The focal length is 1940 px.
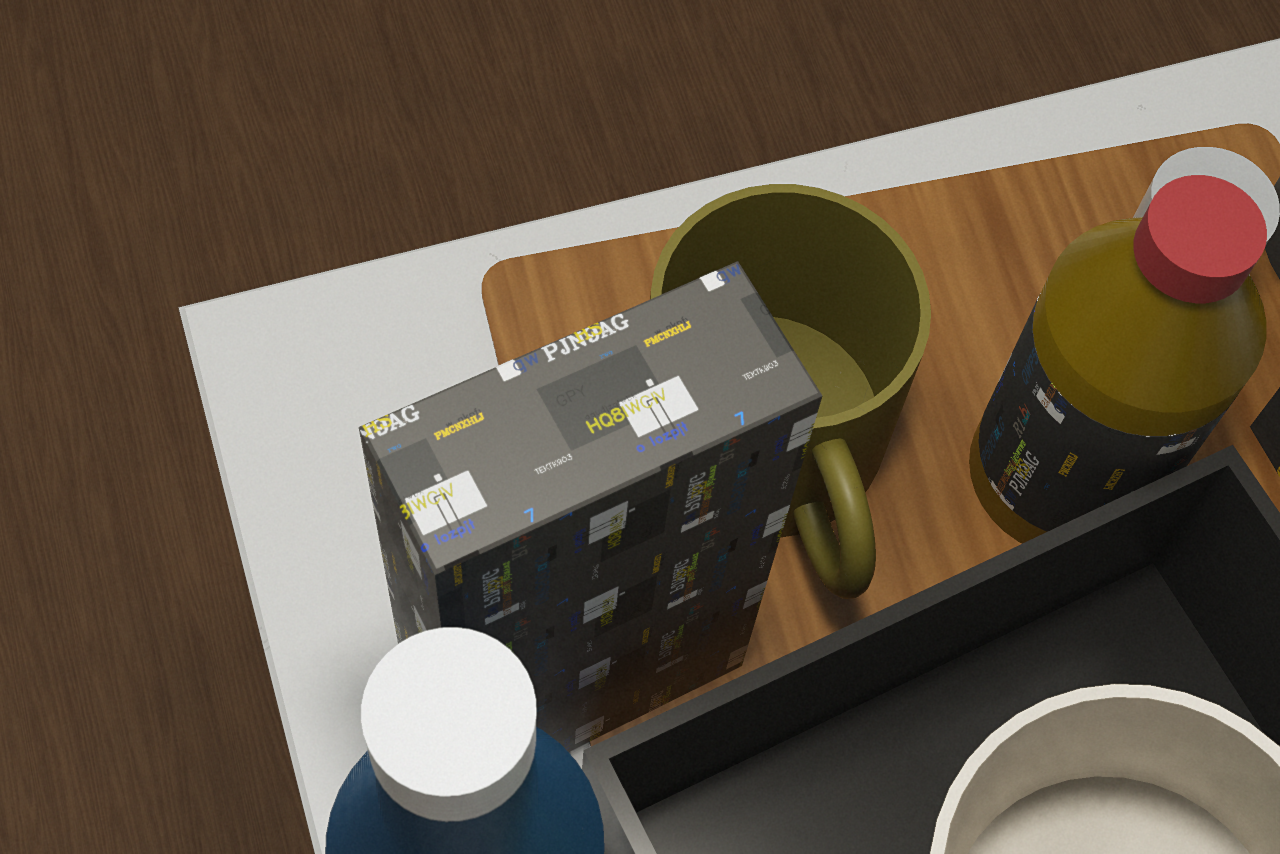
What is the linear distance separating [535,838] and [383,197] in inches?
50.12

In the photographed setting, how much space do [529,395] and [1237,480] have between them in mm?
223

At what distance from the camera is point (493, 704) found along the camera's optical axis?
33.4 centimetres

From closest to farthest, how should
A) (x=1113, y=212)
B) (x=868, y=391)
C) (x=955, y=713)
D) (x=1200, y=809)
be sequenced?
(x=1200, y=809)
(x=955, y=713)
(x=868, y=391)
(x=1113, y=212)

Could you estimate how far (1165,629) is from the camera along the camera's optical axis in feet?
1.932

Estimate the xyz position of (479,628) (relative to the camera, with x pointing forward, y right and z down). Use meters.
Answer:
(0.437, -0.036, 0.045)

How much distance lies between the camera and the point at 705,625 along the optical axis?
0.524m

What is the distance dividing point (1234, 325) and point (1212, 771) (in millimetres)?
115

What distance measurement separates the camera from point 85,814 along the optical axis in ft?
4.505

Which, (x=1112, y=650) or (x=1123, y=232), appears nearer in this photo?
(x=1123, y=232)

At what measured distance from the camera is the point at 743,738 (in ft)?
1.770

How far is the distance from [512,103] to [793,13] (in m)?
0.267

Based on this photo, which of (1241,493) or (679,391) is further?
(1241,493)

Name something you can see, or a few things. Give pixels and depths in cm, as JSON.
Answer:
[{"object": "box", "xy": [602, 501], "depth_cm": 40.8}]

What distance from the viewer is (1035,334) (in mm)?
533

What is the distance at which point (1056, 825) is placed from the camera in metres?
0.512

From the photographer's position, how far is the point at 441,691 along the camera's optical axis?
0.335 meters

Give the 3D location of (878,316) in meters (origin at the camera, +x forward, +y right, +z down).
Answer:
(0.590, 0.073, -0.034)
